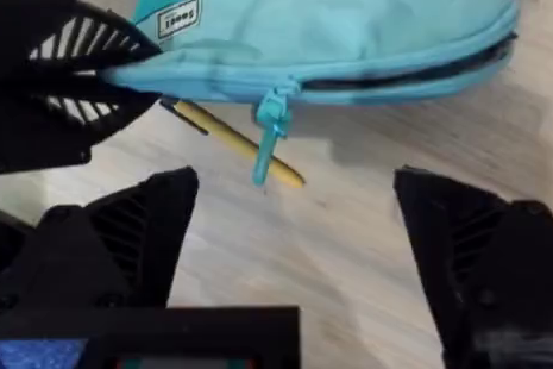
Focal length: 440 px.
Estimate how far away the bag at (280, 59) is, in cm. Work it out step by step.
Actual size: about 19.3 cm
Opposite edges: (129, 87), (518, 15)
Size in pixels = sqrt((518 - 129)^2 + (87 - 15)^2) = 396 px
Distance = focal length * actual size / size in pixels = 440 * 19.3 / 396 = 21.4 cm
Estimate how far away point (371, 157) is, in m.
0.318
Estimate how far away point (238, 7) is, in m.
0.233
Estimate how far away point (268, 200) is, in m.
0.354
